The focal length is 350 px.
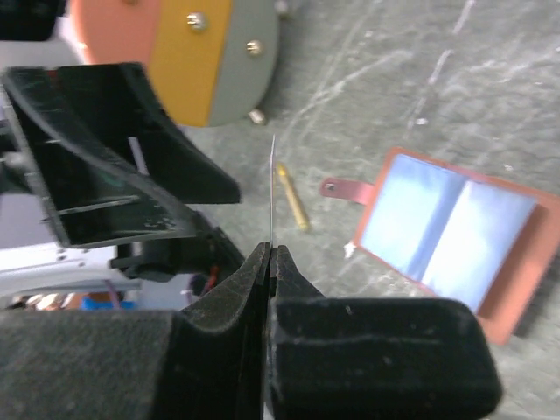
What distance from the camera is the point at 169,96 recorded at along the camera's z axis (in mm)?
393

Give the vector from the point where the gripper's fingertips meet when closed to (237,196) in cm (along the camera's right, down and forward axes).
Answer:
(-2.9, -2.4, 7.8)

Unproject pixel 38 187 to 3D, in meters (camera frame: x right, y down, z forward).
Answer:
(-0.135, -0.011, 0.186)

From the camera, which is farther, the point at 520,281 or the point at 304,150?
the point at 304,150

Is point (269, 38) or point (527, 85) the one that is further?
point (269, 38)

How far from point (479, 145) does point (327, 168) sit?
16.4 centimetres

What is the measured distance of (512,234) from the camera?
0.759 feet

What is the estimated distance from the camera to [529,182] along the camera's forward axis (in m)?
0.24

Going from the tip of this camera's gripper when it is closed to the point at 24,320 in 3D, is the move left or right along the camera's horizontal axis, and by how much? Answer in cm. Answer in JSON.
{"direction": "left", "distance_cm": 2.2}

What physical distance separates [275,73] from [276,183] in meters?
0.16

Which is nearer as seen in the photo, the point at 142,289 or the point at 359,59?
the point at 359,59

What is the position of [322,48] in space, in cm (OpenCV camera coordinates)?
(4.4, -19.7, 42.4)

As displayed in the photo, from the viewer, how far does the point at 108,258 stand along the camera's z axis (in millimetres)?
453

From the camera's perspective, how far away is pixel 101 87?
222mm

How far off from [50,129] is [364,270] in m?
0.28

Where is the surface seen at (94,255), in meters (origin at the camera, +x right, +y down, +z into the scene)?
(-0.253, 0.063, 0.451)

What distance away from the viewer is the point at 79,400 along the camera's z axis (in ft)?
0.09

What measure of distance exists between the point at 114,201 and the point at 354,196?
0.23m

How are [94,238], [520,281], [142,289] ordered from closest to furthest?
1. [94,238]
2. [520,281]
3. [142,289]

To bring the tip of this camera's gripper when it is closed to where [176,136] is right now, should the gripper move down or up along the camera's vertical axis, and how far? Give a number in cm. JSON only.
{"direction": "up", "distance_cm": 6.4}

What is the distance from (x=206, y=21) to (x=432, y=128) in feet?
0.93

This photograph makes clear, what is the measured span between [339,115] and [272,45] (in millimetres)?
153

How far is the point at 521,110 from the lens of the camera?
249 mm

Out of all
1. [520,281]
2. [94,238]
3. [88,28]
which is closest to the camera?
[94,238]

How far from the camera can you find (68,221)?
0.20 m

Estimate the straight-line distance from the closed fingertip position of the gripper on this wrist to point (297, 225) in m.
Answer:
0.27

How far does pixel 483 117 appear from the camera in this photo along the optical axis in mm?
269
